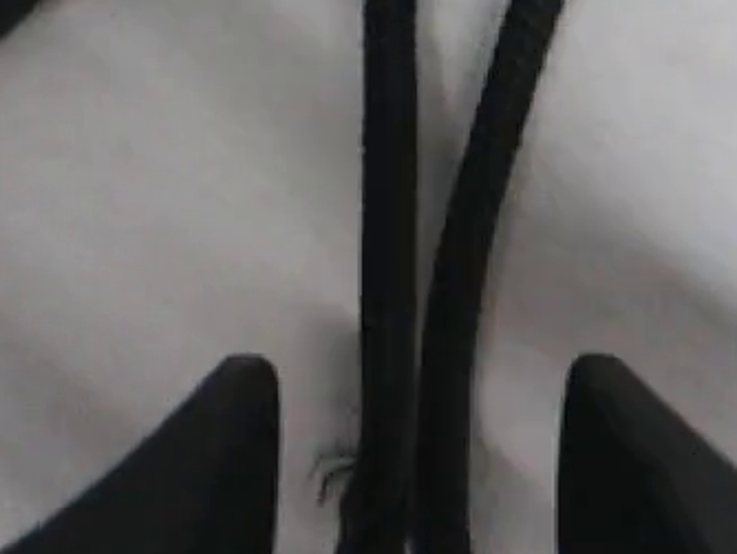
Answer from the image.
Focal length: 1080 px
The surface at (129, 283) and the surface at (89, 131): distance (inches)? Approximately 0.9 inches.
What distance is the surface at (129, 283) from the camera at (inches)? Approximately 6.5 inches.
Between the surface at (632, 140) and the surface at (340, 235), how far is it (inches)? Approximately 1.7 inches.
What's the straight distance from the surface at (177, 54) over to the surface at (530, 171) (inches)? Approximately 2.1 inches.
Guess how far the surface at (632, 140) is from the lens. (in inches) Approximately 5.7 inches.
Where along the depth axis is the surface at (530, 171), counting from the camera (inches)? Approximately 5.9 inches.
